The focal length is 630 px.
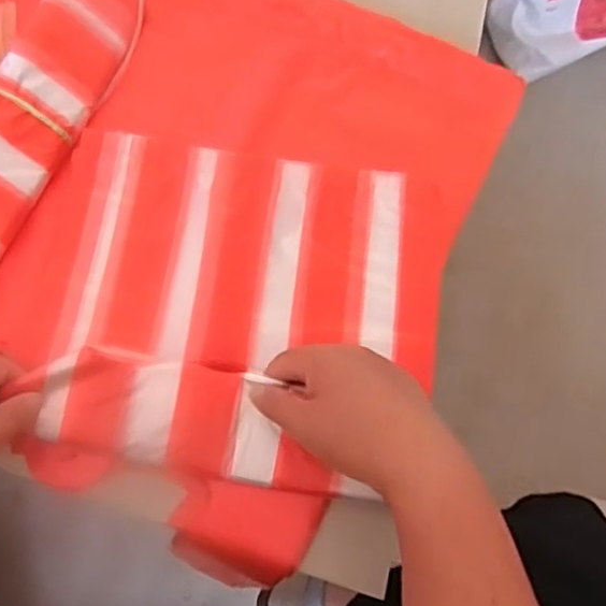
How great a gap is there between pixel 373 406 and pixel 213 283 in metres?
0.16

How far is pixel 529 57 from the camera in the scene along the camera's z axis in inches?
41.13

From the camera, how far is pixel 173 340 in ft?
1.54

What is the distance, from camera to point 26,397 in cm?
41.4

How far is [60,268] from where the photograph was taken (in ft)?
1.57

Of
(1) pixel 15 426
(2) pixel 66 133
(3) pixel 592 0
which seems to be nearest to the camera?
(1) pixel 15 426

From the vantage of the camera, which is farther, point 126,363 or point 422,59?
point 422,59

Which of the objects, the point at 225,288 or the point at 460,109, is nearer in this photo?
the point at 225,288

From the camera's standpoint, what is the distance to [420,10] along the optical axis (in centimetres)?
66.3

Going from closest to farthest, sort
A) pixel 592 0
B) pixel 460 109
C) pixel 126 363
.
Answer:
pixel 126 363 < pixel 460 109 < pixel 592 0

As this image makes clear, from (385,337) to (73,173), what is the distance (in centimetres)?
28.1

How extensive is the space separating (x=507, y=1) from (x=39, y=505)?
1.00 metres

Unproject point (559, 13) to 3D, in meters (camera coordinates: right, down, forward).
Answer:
(0.366, -0.434, 1.000)

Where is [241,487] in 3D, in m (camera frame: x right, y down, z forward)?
(-0.047, 0.126, 0.444)

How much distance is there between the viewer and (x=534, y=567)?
1.764 ft

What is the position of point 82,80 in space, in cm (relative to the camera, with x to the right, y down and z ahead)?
(-19.2, -19.3, 50.5)

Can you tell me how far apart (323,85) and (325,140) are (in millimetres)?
50

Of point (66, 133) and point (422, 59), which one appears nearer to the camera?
point (66, 133)

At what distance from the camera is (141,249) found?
1.606ft

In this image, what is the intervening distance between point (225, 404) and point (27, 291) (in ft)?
0.60

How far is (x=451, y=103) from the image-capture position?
544 millimetres

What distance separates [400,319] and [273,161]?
0.16 metres

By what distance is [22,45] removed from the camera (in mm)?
479
